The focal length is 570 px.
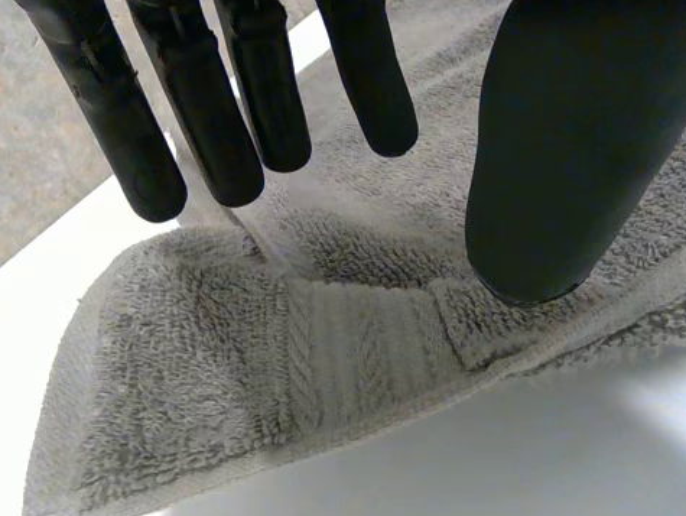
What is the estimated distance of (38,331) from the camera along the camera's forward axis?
402 millimetres

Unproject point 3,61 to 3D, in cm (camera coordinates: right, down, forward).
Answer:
(-34.0, -19.7, 55.2)

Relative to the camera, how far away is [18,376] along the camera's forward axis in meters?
0.365

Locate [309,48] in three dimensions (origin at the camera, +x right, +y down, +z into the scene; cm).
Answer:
(-3.3, -20.9, 55.7)

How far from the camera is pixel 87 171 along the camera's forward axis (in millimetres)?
620

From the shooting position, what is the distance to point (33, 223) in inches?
24.25

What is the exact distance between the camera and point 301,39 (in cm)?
59.9

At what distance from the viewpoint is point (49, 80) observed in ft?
1.884

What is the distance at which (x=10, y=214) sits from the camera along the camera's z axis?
0.604 metres

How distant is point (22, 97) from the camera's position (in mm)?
570

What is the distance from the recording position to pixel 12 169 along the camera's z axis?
59.0cm

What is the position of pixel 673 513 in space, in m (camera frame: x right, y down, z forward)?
(0.077, 0.060, 0.135)

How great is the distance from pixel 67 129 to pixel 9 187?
0.087 meters
